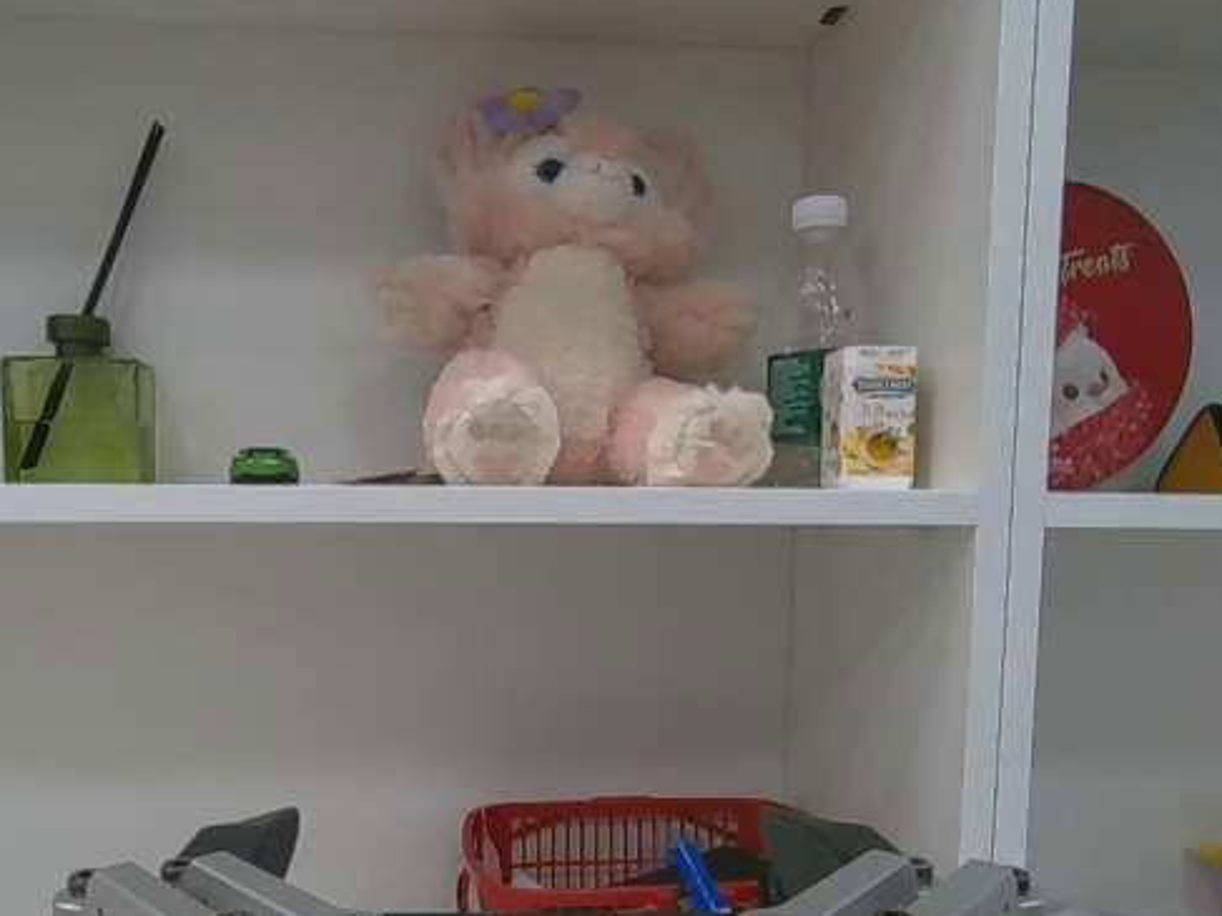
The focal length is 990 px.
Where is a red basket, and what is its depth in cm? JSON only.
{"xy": [568, 849], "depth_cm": 74.6}
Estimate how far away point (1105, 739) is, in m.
0.788
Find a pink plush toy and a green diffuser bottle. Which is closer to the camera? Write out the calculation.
Pink plush toy: pixel (568, 317), depth ≈ 60.1 cm
Green diffuser bottle: pixel (79, 405), depth ≈ 66.2 cm
Compare the depths: 60.1 < 66.2
Answer: pink plush toy
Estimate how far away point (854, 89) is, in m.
0.646
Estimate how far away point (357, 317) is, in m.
0.707
